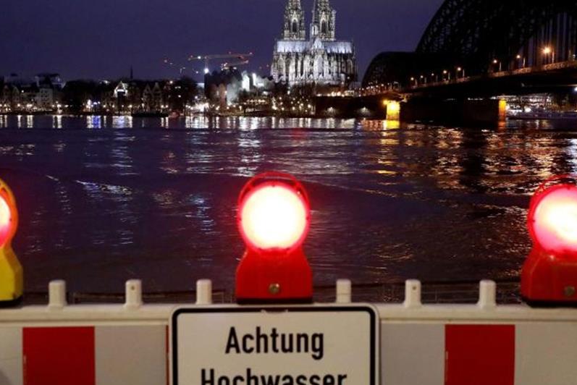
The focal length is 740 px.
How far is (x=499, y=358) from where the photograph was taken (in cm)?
296

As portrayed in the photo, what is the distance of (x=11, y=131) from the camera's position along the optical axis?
78.8 metres

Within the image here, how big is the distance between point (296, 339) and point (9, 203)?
123 cm

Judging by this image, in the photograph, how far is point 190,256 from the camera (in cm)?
1223

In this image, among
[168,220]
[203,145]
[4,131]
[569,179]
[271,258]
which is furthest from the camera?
[4,131]

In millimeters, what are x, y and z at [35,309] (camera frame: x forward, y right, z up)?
(2847, -980, -452)

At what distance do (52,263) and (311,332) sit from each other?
9634 millimetres

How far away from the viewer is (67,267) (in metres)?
11.5

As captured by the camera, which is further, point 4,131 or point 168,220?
point 4,131

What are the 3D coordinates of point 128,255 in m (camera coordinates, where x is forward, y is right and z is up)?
(12.44, -2.70, -1.07)

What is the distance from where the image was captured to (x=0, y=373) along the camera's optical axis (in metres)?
2.86

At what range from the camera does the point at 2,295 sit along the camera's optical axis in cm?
283

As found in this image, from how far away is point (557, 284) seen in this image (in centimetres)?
295

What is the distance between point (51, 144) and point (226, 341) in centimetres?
5134

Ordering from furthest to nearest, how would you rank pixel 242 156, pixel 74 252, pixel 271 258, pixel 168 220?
pixel 242 156 → pixel 168 220 → pixel 74 252 → pixel 271 258

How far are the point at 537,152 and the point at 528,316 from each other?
1579 inches

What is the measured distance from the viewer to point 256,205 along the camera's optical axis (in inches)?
109

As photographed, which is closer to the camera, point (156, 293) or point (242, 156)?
point (156, 293)

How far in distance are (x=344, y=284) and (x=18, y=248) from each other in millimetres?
11165

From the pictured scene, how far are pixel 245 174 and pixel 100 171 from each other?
20.9 ft

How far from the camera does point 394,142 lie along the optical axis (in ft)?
166

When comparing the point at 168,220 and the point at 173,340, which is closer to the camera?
the point at 173,340

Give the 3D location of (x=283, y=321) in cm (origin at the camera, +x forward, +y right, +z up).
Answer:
(285, -2, -50)
